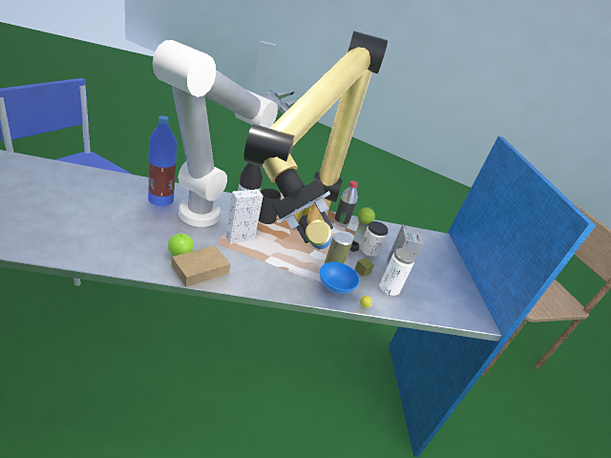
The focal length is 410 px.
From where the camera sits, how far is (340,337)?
7.080 ft

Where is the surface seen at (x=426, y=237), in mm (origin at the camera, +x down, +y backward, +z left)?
(34, -1690, -499)

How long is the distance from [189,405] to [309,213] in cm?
94.1

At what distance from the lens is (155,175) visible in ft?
4.53

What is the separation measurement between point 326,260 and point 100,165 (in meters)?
1.44

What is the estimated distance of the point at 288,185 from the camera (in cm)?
90.0

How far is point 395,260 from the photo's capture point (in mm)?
1272

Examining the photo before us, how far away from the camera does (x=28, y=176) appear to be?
1.42 m

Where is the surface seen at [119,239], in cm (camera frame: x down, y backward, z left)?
(3.4, -126.0, 57.2)

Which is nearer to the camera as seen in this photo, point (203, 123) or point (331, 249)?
point (203, 123)

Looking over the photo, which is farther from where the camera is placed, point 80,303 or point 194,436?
point 80,303

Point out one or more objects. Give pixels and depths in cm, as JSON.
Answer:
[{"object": "can", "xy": [339, 248], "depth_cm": 131.3}, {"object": "box", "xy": [243, 216], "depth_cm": 132.0}, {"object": "bowl", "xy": [339, 278], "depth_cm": 133.8}]

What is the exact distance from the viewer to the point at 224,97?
122.6 cm

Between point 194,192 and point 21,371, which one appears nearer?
point 194,192

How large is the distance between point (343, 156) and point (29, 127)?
1.51 metres

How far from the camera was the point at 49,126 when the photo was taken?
1.95 m

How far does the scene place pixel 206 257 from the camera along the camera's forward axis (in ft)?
4.03

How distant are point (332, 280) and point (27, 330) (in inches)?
55.33
